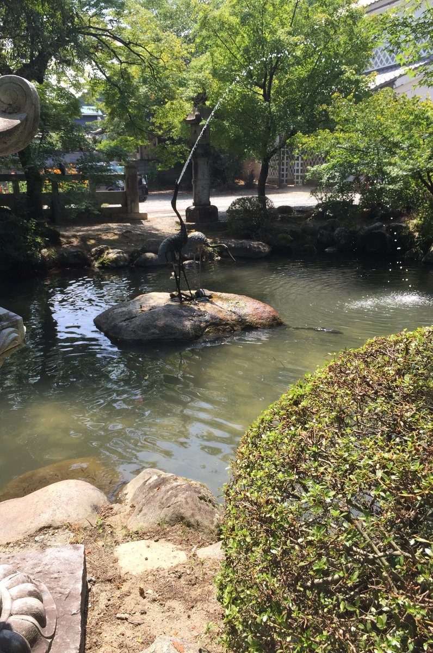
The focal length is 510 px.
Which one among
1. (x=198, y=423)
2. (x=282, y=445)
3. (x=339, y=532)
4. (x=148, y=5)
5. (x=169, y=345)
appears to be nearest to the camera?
(x=339, y=532)

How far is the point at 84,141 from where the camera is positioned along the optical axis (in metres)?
15.3

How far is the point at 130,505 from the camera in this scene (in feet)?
14.4

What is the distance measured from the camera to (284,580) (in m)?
2.14

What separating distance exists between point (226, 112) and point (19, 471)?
16.0 meters

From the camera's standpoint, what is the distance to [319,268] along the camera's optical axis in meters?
15.2

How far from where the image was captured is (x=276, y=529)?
2.29 metres

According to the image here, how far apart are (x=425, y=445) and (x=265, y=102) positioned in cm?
1774

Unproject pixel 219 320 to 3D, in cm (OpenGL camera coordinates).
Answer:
(6, 11, -931)

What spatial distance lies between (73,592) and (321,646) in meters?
1.55

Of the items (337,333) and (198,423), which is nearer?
(198,423)

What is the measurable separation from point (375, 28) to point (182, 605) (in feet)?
41.5

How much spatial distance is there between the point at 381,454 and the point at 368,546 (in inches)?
15.5

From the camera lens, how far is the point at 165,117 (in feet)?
58.0

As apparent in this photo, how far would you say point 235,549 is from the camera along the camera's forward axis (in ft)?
8.17

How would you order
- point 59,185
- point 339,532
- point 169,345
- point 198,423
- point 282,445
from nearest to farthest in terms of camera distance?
point 339,532, point 282,445, point 198,423, point 169,345, point 59,185

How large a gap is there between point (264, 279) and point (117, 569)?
35.5 ft

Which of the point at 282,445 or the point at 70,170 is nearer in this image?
the point at 282,445

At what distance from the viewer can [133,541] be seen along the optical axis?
382 centimetres

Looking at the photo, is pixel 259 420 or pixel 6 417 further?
pixel 6 417

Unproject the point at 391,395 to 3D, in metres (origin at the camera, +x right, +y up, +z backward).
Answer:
(1.00, -0.39, -2.90)

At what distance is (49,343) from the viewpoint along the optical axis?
923 centimetres

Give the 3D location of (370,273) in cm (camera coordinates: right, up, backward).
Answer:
(436, 150, -1433)
